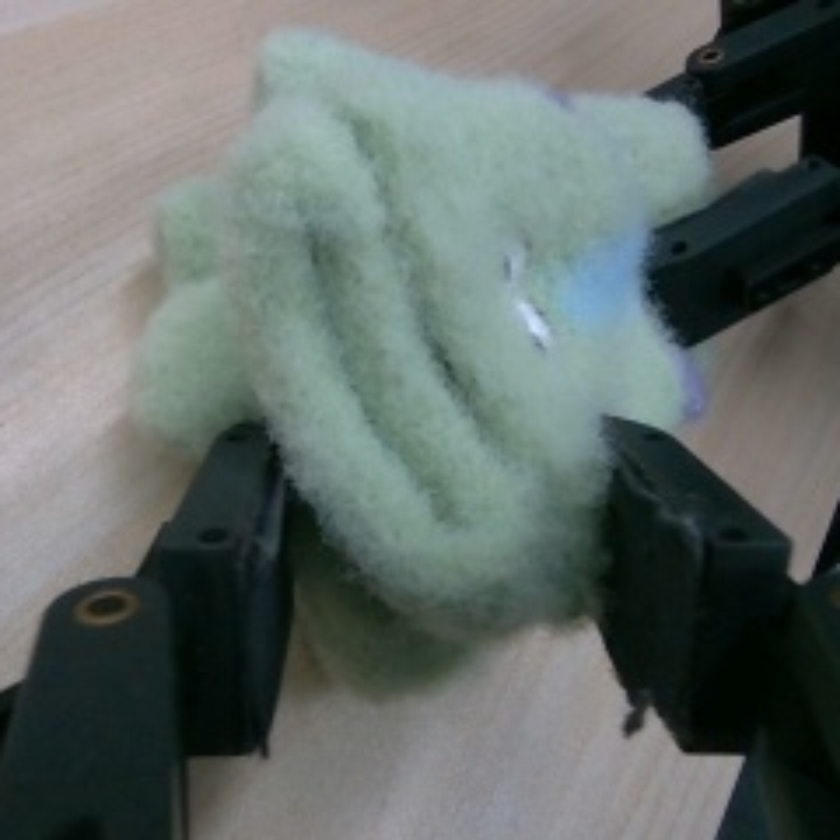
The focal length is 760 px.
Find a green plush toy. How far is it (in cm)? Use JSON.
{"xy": [407, 313], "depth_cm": 8.6}
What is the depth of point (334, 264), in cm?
8.4
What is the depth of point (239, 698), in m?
0.069
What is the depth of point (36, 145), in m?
0.129
